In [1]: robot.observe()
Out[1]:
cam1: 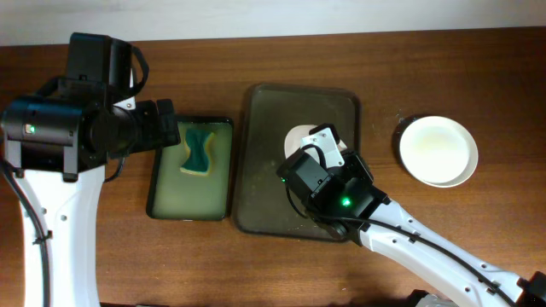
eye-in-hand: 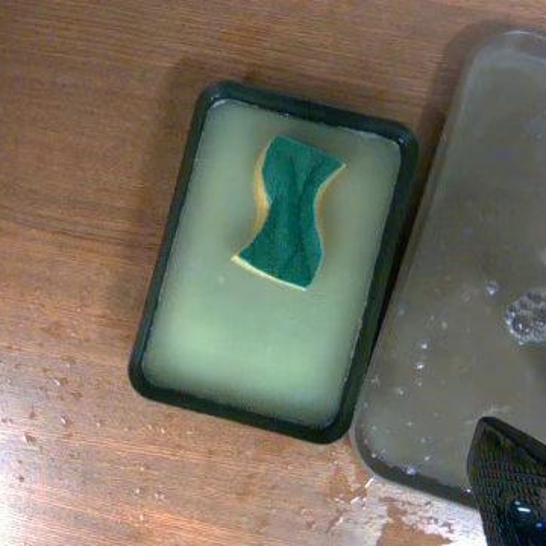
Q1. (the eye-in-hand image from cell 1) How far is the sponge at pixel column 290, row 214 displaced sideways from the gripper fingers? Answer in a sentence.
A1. To line the gripper up with the sponge at pixel column 290, row 214, it needs to move 4.9cm to the right.

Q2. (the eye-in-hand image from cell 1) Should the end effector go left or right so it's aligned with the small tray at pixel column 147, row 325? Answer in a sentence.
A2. The side of the gripper that the small tray at pixel column 147, row 325 is on is the left.

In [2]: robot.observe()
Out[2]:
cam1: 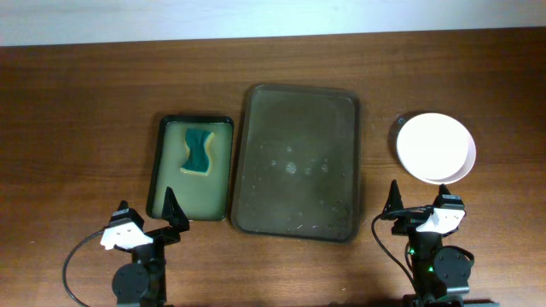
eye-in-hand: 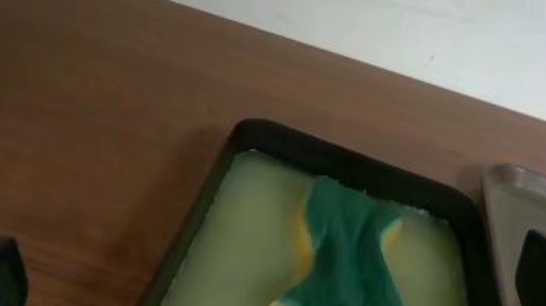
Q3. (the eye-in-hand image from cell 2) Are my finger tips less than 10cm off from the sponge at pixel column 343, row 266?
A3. No

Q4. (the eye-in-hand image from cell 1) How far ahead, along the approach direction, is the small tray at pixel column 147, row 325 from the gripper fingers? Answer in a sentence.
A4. The gripper's remaining advance to be level with the small tray at pixel column 147, row 325 is 29.7cm.

